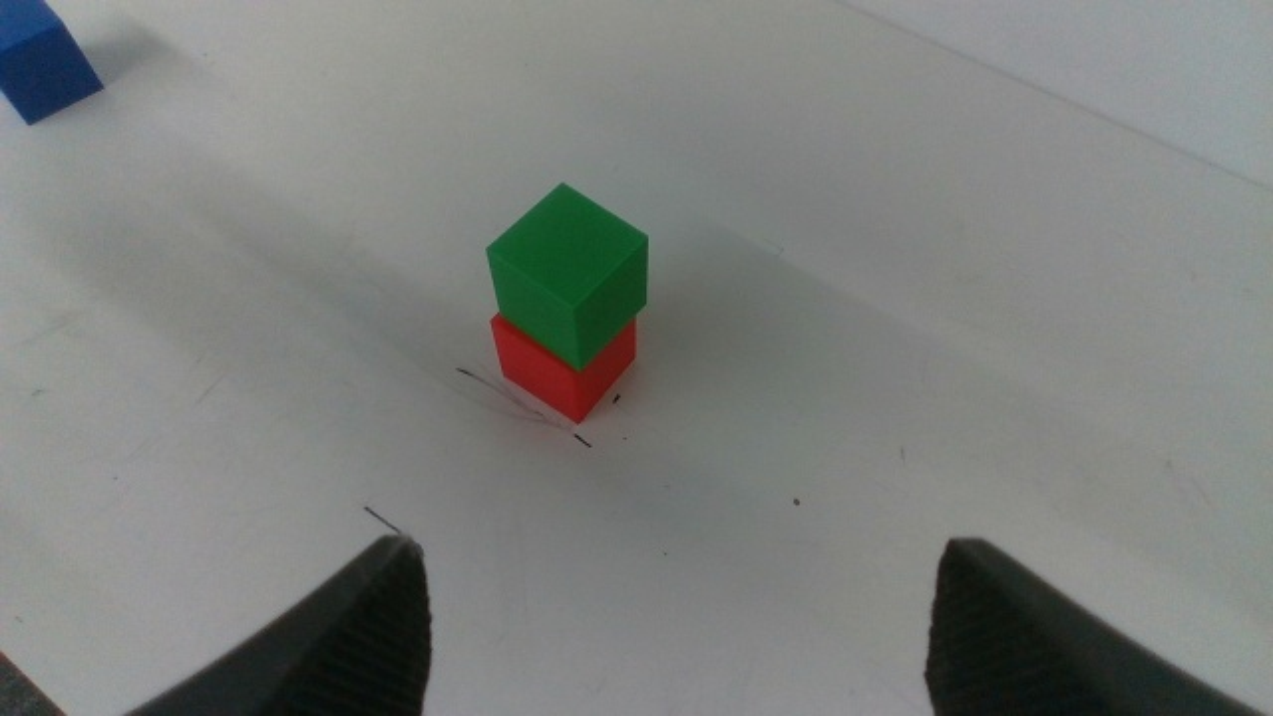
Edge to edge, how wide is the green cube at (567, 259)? Maybe 67 mm.
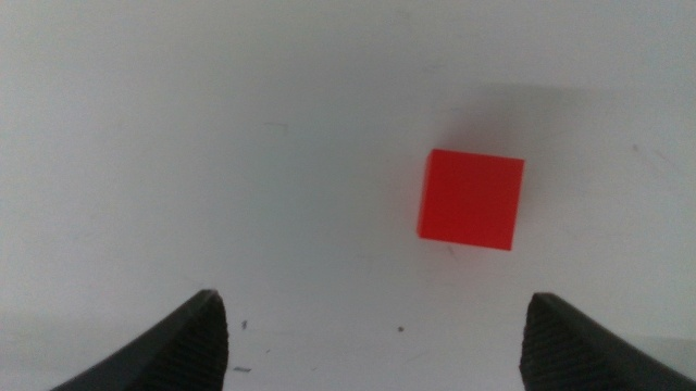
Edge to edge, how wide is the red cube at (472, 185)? Maybe 49 mm.
